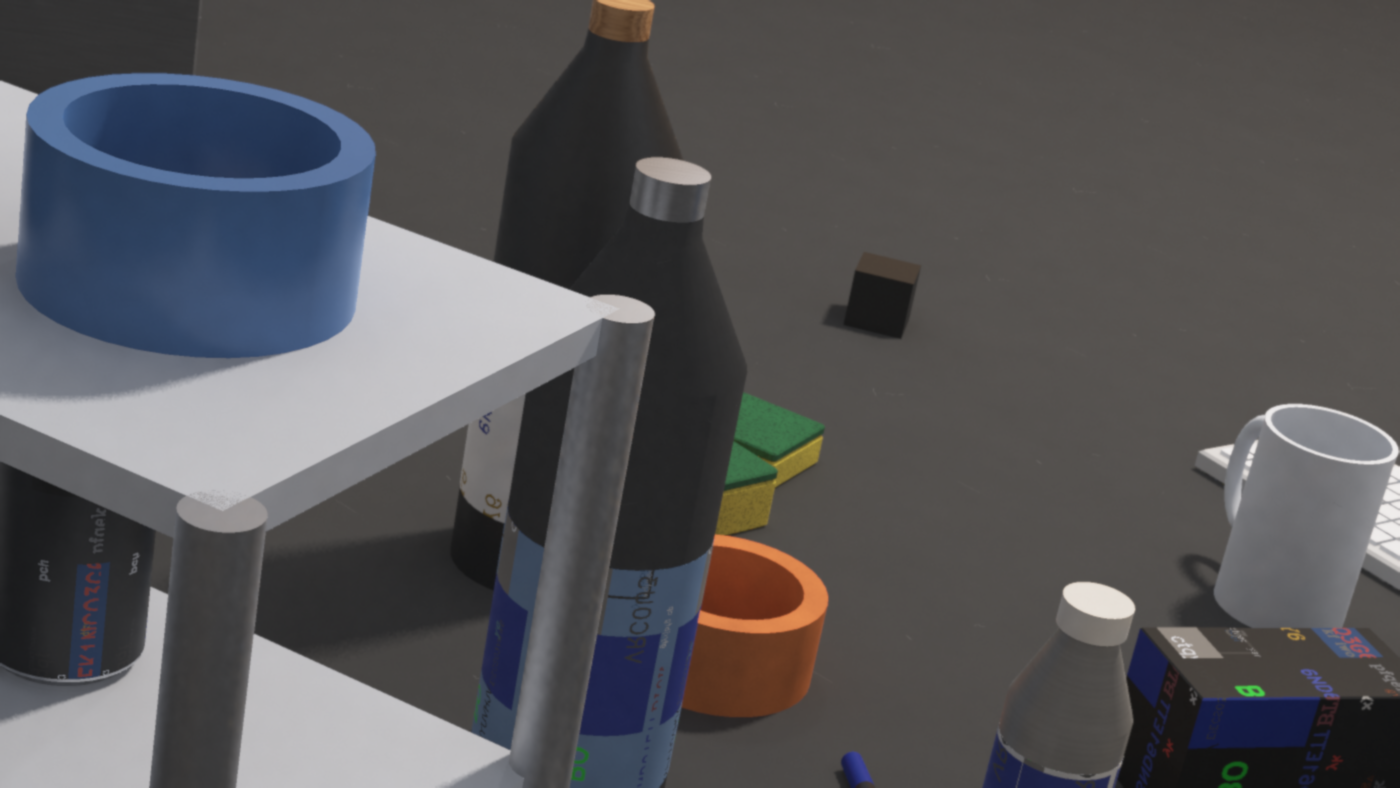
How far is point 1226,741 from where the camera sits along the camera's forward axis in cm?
114.4

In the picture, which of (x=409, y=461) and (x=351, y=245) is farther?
(x=409, y=461)

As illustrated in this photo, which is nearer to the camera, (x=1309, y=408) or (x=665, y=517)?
(x=665, y=517)

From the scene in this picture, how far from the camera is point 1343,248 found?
2071mm

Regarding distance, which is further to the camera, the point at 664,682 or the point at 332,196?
the point at 664,682

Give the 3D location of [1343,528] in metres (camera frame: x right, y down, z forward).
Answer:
(0.358, 0.075, 1.349)

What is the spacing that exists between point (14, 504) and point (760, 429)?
0.729 metres

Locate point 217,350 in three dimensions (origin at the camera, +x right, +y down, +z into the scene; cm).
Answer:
(-13.0, -1.2, 65.1)

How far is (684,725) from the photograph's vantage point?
3.864 ft

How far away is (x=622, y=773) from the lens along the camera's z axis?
1025mm

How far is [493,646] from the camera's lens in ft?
3.360

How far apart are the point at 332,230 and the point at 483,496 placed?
60.3 cm

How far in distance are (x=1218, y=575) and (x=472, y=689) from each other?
0.478m

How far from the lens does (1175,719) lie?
1151mm

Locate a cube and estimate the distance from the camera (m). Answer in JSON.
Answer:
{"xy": [882, 295], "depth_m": 1.688}

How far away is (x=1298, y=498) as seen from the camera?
1346 mm

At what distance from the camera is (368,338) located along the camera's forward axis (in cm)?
68.2

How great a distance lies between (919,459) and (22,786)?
33.54 inches
